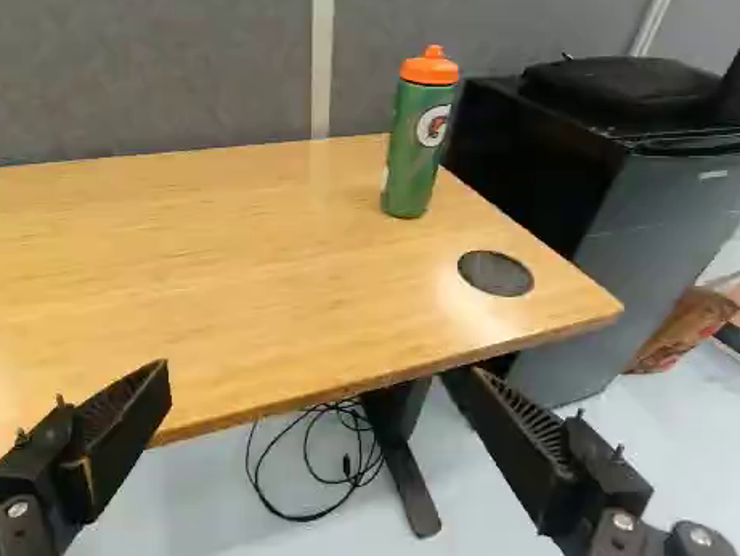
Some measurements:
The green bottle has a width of 7.1 cm.
